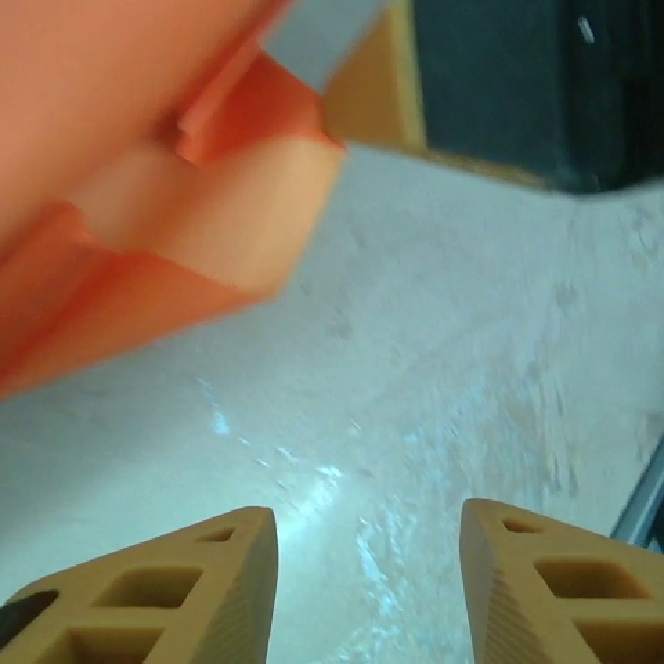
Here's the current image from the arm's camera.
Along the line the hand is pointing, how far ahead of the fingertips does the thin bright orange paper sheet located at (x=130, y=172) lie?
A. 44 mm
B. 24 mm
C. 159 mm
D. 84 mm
D
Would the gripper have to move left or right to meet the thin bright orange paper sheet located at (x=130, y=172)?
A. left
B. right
A
